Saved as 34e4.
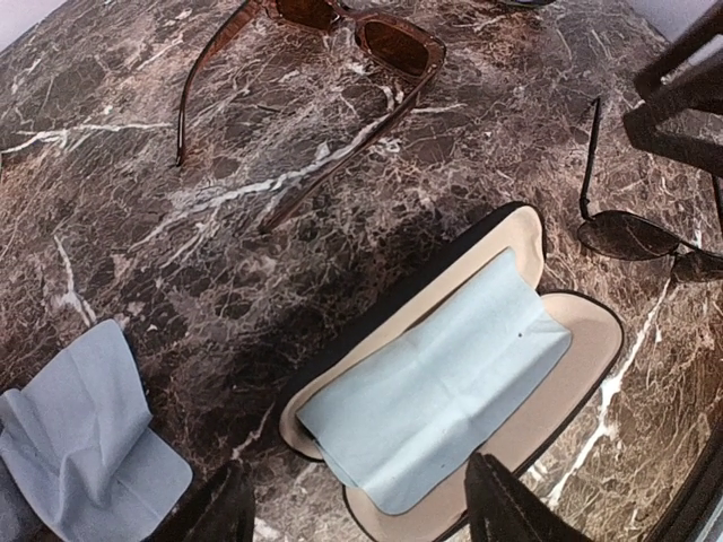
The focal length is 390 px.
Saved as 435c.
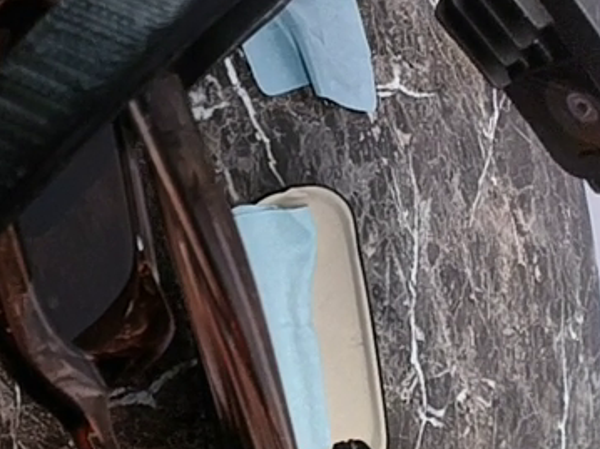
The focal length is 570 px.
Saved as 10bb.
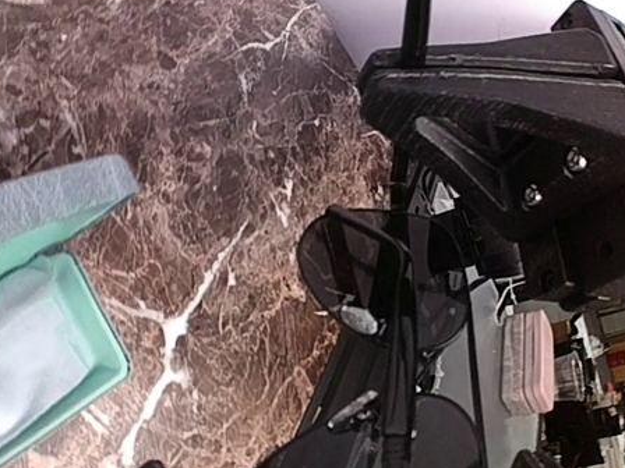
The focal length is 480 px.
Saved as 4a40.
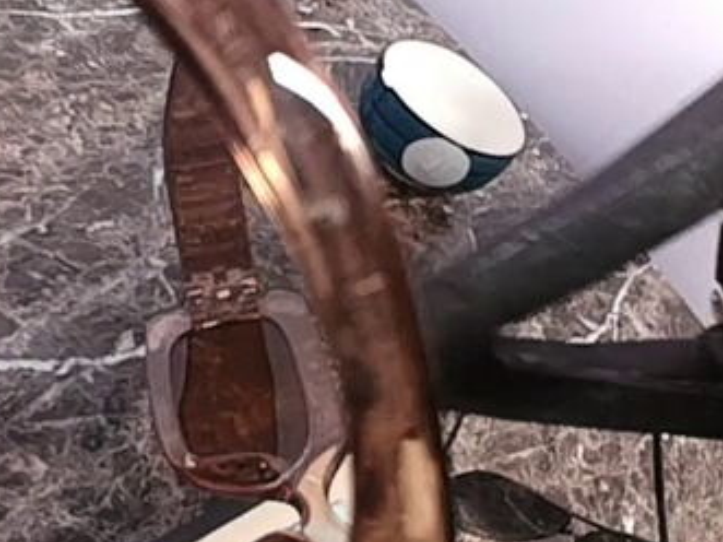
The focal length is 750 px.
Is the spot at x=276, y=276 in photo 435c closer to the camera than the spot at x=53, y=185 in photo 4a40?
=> Yes.
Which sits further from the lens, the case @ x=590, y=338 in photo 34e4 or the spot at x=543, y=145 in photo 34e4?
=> The spot at x=543, y=145 in photo 34e4.
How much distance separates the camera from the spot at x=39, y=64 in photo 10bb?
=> Roughly 22.2 centimeters.
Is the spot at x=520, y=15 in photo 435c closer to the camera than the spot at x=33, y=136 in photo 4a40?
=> Yes.
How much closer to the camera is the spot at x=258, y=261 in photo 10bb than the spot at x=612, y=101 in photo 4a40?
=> 36.3 centimeters.
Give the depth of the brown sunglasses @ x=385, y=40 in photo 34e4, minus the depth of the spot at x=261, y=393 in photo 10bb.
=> -6.4 centimeters.
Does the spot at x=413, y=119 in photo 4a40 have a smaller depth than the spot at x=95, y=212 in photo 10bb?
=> No.
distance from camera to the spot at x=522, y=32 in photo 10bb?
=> Roughly 52.2 centimeters.
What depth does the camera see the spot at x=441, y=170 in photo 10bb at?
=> Roughly 14.3 centimeters.
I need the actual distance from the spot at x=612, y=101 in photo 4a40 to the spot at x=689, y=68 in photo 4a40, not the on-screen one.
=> Roughly 8.5 centimeters.
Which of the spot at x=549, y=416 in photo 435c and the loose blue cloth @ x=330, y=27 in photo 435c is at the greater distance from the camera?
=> The spot at x=549, y=416 in photo 435c.
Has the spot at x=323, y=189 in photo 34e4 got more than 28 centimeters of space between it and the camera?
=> No.
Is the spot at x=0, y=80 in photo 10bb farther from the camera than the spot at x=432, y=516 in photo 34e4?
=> Yes.
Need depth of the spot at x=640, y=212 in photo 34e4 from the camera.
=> Roughly 22.7 centimeters.
